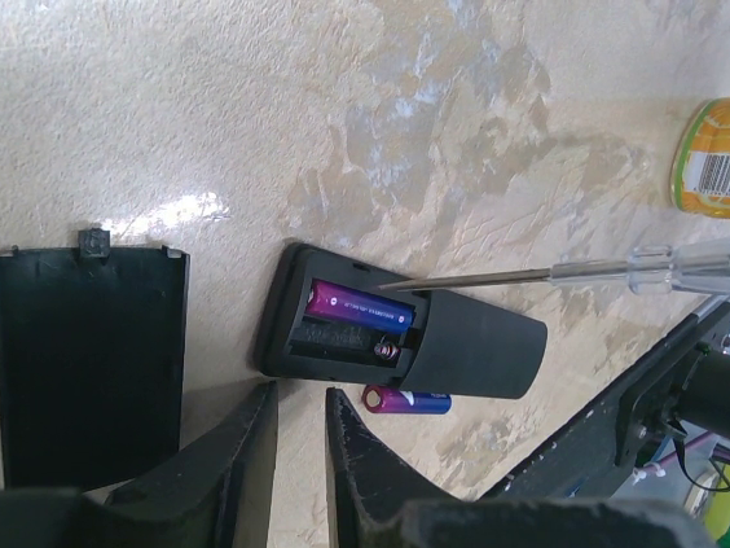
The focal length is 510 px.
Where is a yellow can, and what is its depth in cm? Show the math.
Position in the image: (703, 165)
Opposite edges: (702, 108), (702, 213)
Apparent span = 213 - 108 = 105 px
Real span ≈ 5.7 cm
Depth = focal length · real span / apparent span = 510 · 5.7 / 105 = 27.7 cm
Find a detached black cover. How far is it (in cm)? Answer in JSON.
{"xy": [88, 318], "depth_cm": 10.6}
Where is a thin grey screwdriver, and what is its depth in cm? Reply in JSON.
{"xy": [700, 266], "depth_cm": 9.0}
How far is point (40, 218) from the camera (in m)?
0.10
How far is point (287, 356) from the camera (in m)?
0.14
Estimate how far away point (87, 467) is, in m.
0.12
